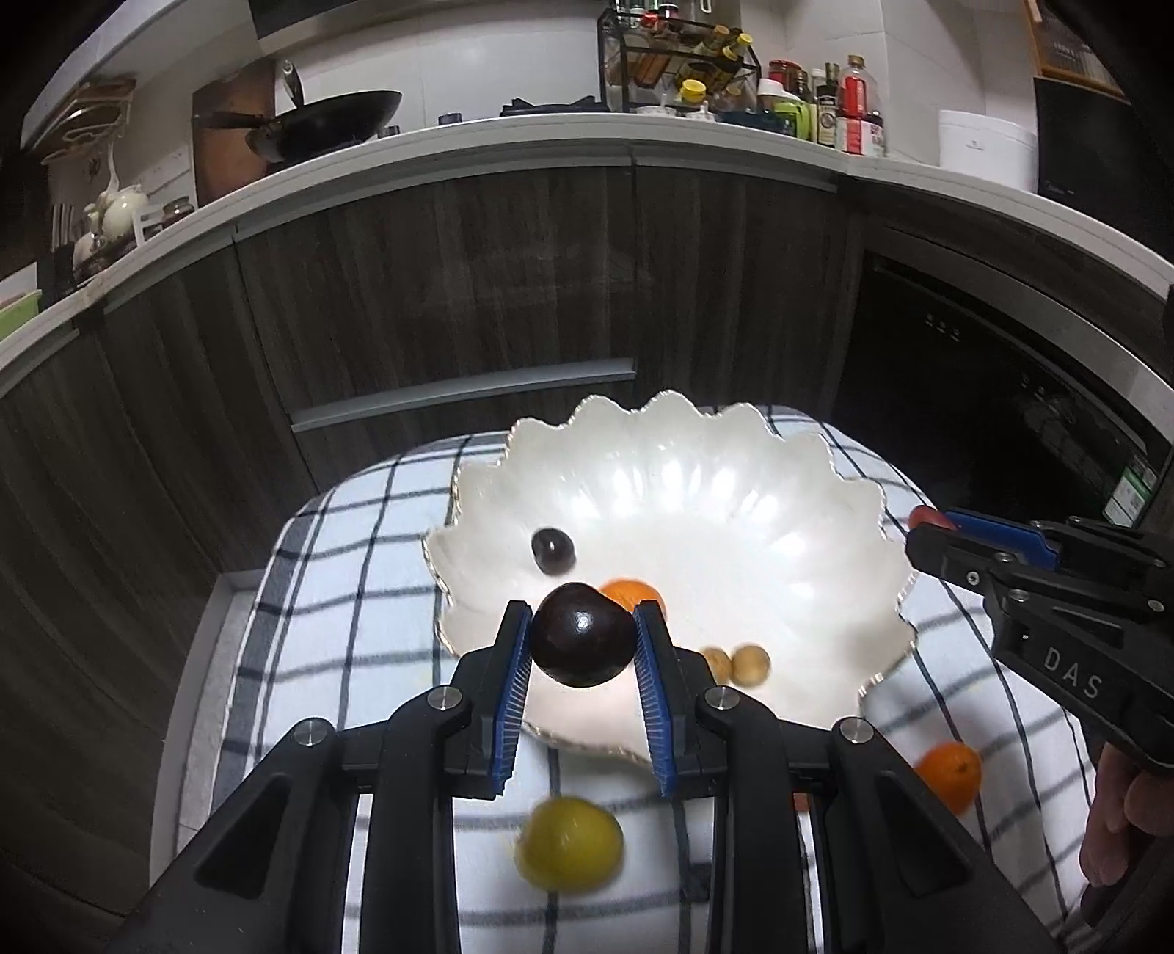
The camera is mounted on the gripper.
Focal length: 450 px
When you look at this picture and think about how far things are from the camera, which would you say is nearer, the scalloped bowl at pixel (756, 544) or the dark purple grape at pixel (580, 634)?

dark purple grape

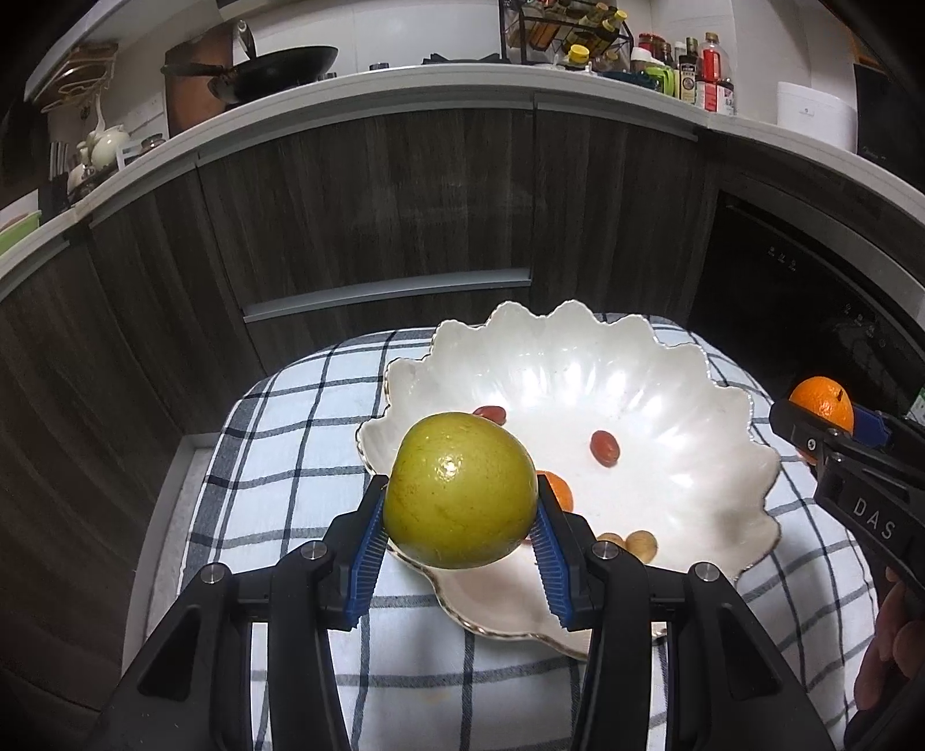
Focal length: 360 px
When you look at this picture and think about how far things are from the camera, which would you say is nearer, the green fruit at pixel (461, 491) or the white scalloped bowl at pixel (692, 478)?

green fruit

